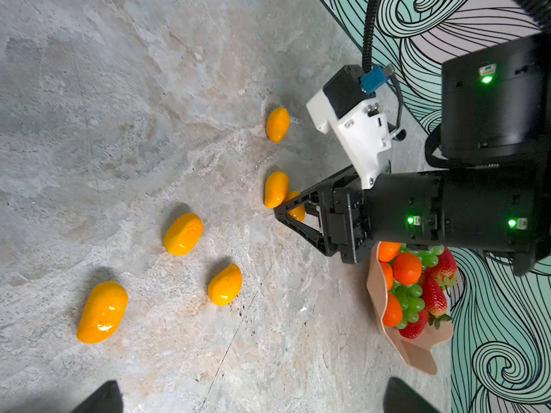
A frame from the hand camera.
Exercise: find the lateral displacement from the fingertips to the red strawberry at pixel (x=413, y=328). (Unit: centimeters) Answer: Roughly 24.0 cm to the right for the red strawberry at pixel (x=413, y=328).
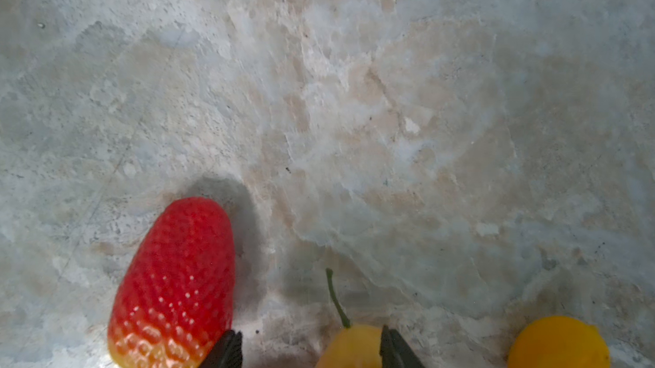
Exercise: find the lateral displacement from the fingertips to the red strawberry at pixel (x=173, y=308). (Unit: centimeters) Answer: Roughly 4.2 cm to the left for the red strawberry at pixel (x=173, y=308).
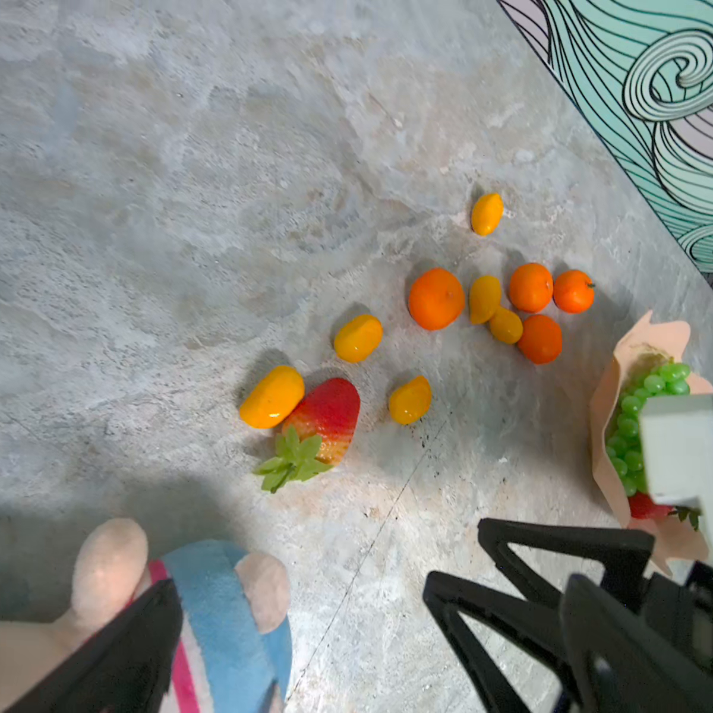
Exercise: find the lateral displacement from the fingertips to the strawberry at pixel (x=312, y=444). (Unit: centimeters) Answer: Roughly 3.3 cm to the left for the strawberry at pixel (x=312, y=444).
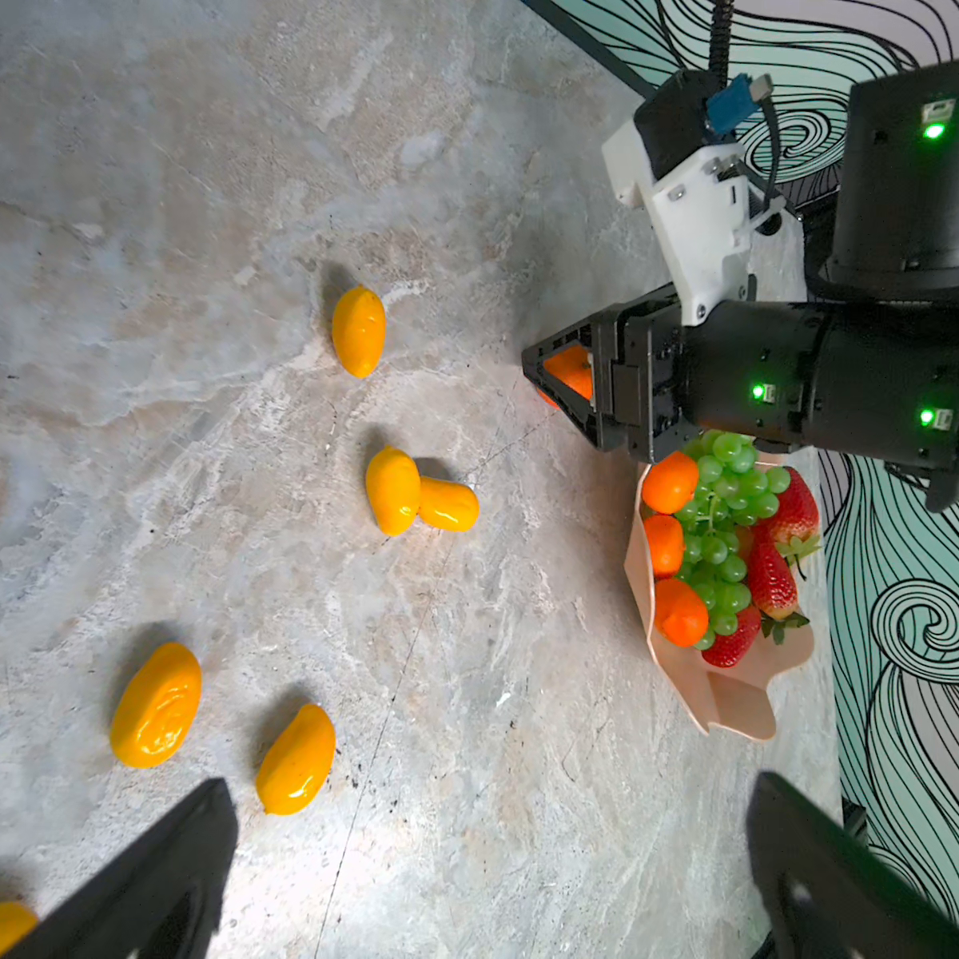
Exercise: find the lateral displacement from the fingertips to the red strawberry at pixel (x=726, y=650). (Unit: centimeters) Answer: Roughly 16.8 cm to the right for the red strawberry at pixel (x=726, y=650).
